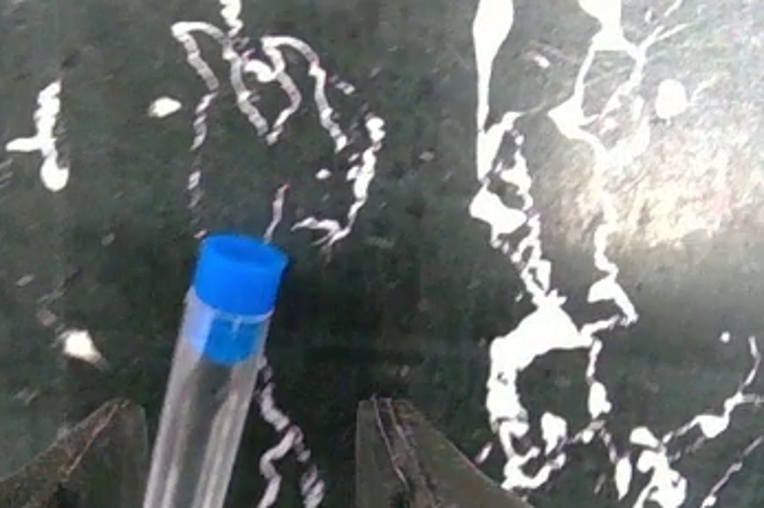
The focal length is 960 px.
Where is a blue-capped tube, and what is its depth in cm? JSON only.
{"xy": [238, 264], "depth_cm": 14.0}
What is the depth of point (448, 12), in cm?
13.1
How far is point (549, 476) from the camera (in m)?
0.155
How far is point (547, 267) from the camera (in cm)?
14.3
